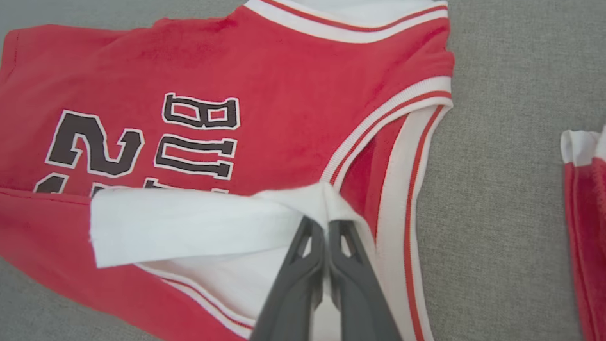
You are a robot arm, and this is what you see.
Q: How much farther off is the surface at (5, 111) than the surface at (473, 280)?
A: approx. 5.5 in
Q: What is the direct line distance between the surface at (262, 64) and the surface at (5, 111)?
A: approx. 9.0 in
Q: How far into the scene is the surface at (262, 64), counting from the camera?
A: approx. 8.8 in
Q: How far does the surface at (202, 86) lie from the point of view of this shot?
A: approx. 9.2 in
